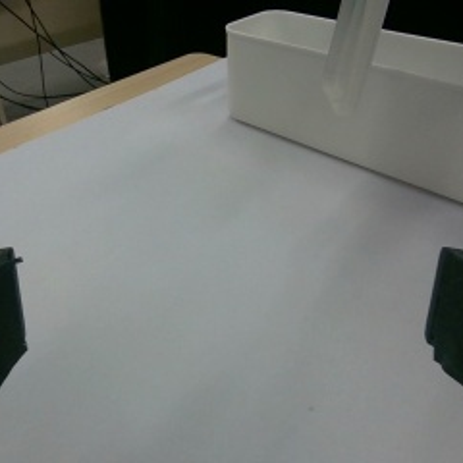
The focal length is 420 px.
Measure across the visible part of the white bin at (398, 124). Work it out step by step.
True span ≈ 13.0 cm
Edges: (360, 165), (407, 34)
Span in the image = sqrt((407 - 360)^2 + (165 - 34)^2) = 139 px
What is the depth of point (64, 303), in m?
0.27
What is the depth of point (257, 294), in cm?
27.6
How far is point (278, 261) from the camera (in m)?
0.30
